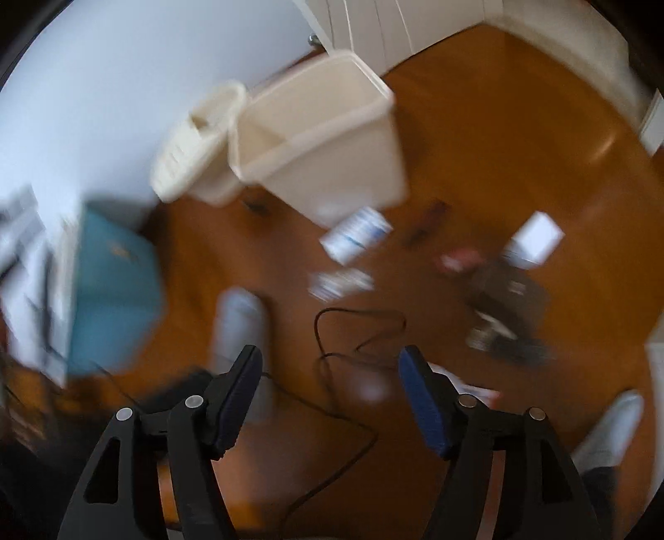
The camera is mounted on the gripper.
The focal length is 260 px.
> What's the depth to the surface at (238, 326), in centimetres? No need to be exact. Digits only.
50
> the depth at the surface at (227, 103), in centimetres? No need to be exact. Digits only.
56
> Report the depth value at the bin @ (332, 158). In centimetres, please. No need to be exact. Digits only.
30
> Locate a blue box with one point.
(112, 287)
